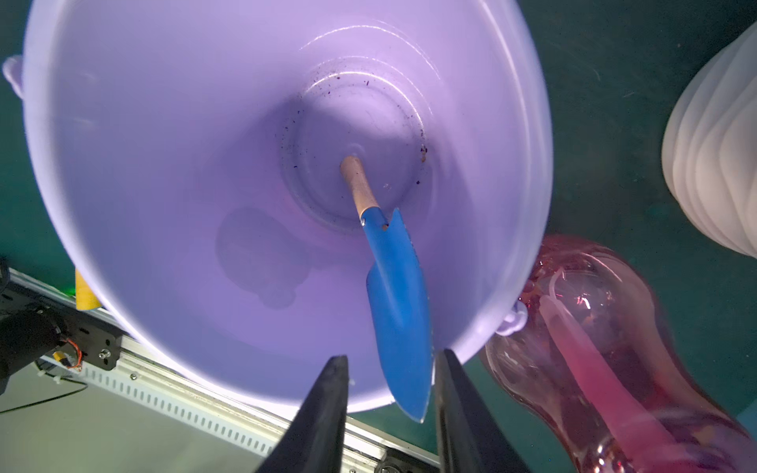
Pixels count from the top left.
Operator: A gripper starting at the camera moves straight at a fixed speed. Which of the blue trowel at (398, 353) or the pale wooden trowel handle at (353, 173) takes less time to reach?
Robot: The blue trowel.
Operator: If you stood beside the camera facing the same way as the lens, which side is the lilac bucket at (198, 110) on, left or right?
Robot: Left.
